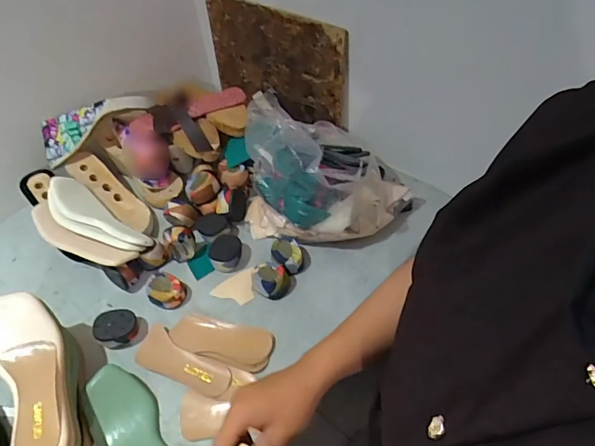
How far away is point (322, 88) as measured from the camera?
2.584 feet

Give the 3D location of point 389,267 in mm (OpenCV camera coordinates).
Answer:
(151, 73, 699)

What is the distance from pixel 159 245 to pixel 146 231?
0.07 metres

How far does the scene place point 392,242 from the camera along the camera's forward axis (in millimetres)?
735

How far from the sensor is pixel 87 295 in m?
0.72

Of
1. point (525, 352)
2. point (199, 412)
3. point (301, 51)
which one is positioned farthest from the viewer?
point (301, 51)

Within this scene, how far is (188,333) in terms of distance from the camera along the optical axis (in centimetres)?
63.9

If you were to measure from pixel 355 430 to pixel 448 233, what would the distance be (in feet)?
3.33

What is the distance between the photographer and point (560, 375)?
20.5cm

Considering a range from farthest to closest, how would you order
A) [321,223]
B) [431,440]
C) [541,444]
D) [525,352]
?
[321,223] → [431,440] → [525,352] → [541,444]

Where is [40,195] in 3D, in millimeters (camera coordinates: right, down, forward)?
(-479, -52, 791)

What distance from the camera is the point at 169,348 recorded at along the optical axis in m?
0.63

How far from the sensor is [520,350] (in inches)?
9.10

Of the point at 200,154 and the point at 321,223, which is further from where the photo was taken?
the point at 200,154

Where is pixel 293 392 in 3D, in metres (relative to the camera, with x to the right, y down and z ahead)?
(-0.004, 0.160, 0.400)

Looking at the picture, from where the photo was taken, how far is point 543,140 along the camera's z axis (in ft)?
0.89

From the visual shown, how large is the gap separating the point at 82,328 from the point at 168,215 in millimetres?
233

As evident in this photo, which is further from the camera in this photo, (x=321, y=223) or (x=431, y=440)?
(x=321, y=223)

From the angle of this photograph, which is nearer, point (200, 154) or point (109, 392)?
point (109, 392)

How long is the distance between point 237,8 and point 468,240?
698 mm

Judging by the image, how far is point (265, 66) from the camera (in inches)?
34.28

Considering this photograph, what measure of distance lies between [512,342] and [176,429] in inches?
18.93

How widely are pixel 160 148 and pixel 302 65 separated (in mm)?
315
